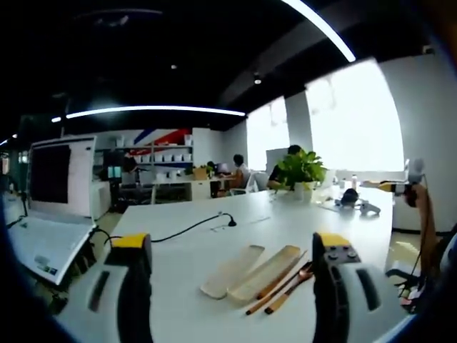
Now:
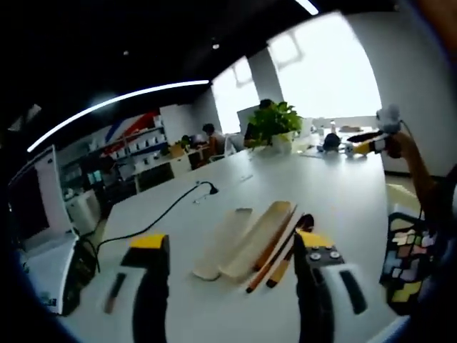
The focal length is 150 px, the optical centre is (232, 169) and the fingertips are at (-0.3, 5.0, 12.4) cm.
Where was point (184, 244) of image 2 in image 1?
[196, 263]
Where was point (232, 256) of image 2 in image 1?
[240, 283]
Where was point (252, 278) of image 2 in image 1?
[253, 304]
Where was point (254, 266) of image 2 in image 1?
[257, 295]
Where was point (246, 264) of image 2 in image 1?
[251, 292]
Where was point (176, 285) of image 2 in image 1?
[182, 297]
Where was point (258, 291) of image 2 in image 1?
[256, 315]
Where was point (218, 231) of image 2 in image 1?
[231, 260]
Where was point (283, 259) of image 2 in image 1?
[284, 293]
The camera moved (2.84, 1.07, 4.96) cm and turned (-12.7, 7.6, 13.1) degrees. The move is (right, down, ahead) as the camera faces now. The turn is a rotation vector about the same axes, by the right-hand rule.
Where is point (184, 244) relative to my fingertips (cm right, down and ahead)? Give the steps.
In image 1: (196, 263)
Lens distortion: too large to triangulate
Depth by eye ≈ 32.5 cm
Right of the camera ≈ -12.0 cm
Down from the camera ≈ 18.5 cm
From the fingertips = (right, down, depth) - fingertips = (-12.0, 18.5, 32.5) - (-0.3, 5.0, 12.4) = (-11.7, 13.5, 20.1) cm
Between the fingers? no
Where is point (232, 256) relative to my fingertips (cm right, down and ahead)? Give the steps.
In image 1: (240, 283)
Lens distortion: too large to triangulate
Depth by eye ≈ 25.1 cm
Right of the camera ≈ -0.1 cm
Down from the camera ≈ 16.7 cm
From the fingertips = (right, down, depth) - fingertips = (-0.1, 16.7, 25.1) - (-0.3, 5.0, 12.4) = (0.2, 11.7, 12.7) cm
Between the fingers? no
